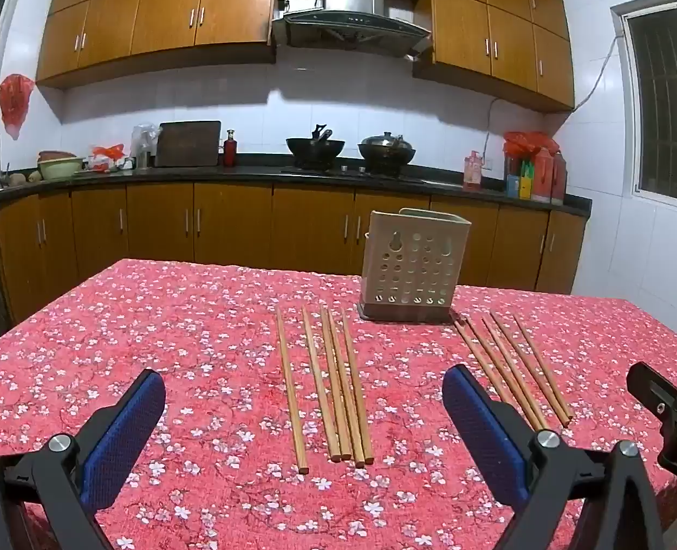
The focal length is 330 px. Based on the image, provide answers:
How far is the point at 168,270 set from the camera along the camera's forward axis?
53.2cm

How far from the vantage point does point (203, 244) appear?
1.52 m

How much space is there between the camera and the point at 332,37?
5.197 ft

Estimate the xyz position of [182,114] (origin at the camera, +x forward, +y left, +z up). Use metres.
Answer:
(1.809, 0.985, 1.049)

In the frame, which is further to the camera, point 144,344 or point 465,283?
point 465,283

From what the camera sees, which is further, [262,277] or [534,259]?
[534,259]

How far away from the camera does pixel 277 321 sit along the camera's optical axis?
41.4cm

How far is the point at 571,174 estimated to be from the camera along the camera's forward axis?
184.2 cm

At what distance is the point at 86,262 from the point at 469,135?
254.4 cm

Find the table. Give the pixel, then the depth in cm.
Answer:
(34, 356), 23.9 cm

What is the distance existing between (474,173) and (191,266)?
6.533ft

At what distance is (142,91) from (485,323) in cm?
236.1

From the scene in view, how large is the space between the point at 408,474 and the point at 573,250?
7.151ft

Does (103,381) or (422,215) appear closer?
(103,381)

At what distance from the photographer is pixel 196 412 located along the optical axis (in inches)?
9.44

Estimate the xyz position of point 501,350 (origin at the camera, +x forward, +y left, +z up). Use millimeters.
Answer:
(388, -211, -96)

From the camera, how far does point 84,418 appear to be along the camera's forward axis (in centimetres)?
19.5

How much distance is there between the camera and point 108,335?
1.035 ft
